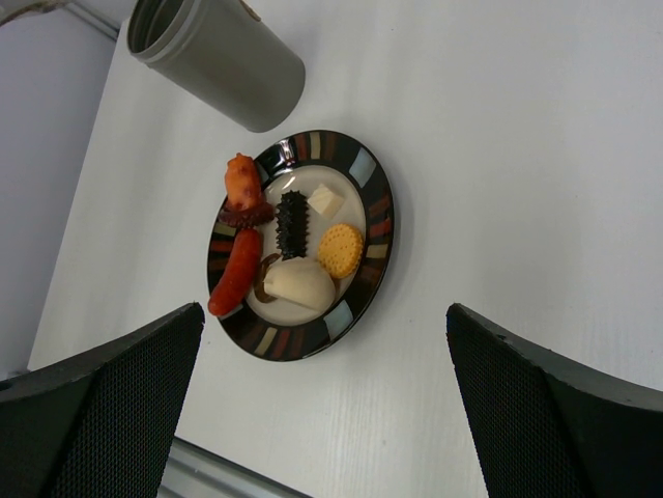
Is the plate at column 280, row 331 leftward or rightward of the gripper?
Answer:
Going by the photo, left.
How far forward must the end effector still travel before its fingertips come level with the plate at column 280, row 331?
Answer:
I'd say 105 mm.
